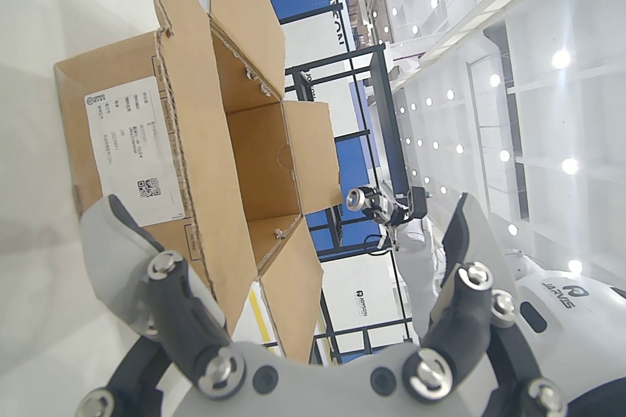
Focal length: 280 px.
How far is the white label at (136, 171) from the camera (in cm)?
25.0
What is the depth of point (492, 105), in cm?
503.4
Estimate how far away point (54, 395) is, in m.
0.181
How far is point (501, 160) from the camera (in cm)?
514.1
